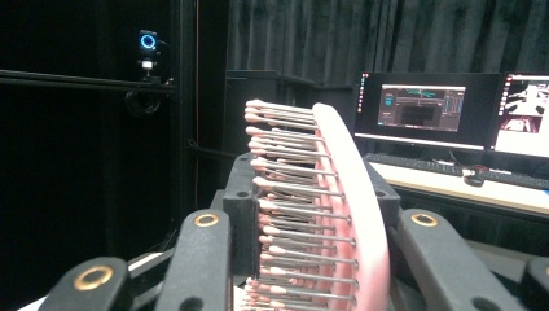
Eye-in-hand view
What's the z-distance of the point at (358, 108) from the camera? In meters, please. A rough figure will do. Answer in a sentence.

From the lens, the point at (358, 108) is about 1.5 meters away.

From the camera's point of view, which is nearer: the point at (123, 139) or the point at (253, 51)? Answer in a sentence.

Comparing the point at (123, 139) with the point at (253, 51), the nearer to the camera is the point at (123, 139).

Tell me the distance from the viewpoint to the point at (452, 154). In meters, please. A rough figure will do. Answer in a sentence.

Along the camera's viewing axis, the point at (452, 154) is 1.4 meters out.

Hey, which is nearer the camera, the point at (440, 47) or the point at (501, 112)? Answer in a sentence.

Of the point at (440, 47) and the point at (501, 112), the camera is closer to the point at (501, 112).

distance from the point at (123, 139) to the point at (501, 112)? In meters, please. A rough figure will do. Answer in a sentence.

As the crow flies, the point at (123, 139) to the point at (501, 112) is 1.7 meters.

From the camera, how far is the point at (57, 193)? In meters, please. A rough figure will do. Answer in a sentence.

From the lens, the point at (57, 193) is about 1.1 meters away.

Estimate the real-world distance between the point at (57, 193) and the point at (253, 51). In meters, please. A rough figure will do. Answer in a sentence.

The distance separating the point at (57, 193) and the point at (253, 51) is roughly 1.6 meters.

